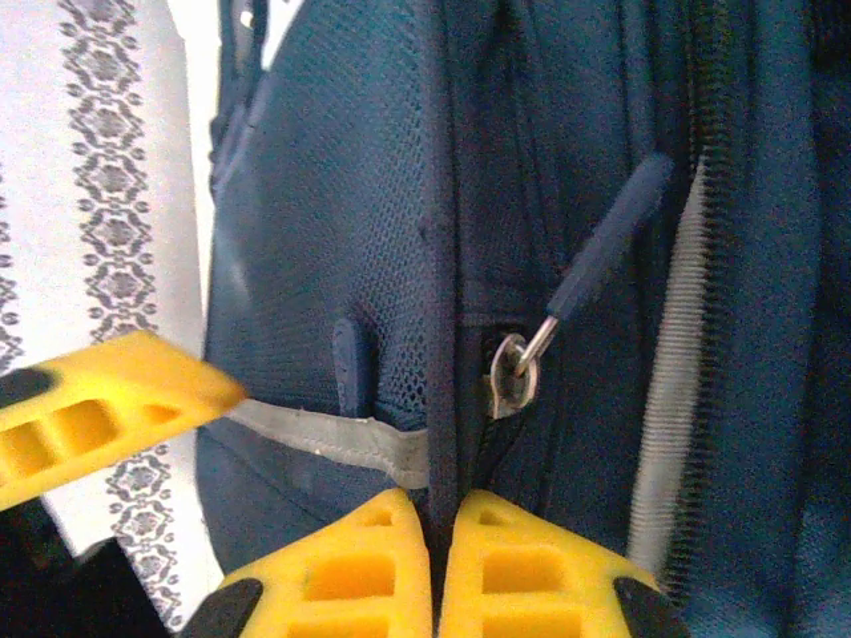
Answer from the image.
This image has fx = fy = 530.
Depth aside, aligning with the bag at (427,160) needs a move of 0.000 metres to the left and 0.059 metres up.
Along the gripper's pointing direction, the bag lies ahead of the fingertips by 0.022 metres.
